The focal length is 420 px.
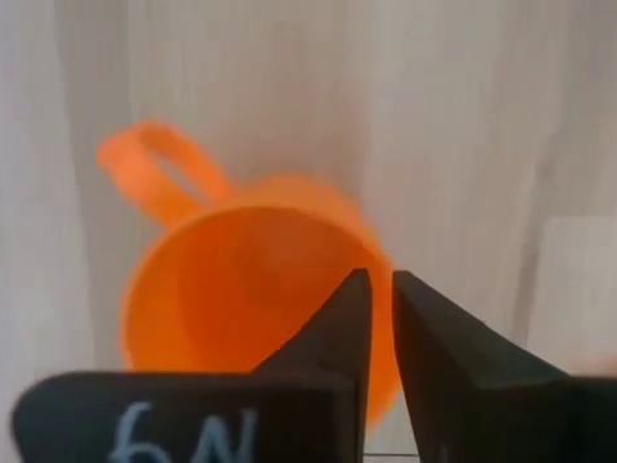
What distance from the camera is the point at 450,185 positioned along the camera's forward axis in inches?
7.33

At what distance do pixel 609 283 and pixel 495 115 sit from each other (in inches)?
5.85

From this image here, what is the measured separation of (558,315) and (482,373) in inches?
9.12

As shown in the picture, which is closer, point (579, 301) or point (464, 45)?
point (464, 45)

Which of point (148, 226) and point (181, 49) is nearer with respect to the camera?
point (181, 49)

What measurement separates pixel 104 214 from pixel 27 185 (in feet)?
0.138

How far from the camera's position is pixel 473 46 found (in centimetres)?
17.2

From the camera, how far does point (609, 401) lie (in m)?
0.035

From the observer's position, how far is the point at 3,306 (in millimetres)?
252

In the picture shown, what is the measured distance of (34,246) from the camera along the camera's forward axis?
242 millimetres

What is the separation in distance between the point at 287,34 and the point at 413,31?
5.2 cm

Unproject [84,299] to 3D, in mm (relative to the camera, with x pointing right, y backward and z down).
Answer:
(-126, -248, 38)

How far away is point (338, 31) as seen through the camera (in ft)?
0.569

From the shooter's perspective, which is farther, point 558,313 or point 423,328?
point 558,313

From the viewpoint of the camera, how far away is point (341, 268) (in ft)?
0.617

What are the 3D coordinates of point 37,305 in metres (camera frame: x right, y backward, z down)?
(-0.153, -0.251, 0.042)

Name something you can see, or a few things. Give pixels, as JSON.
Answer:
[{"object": "handle", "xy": [161, 149]}]

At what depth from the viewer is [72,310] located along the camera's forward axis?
0.251 m
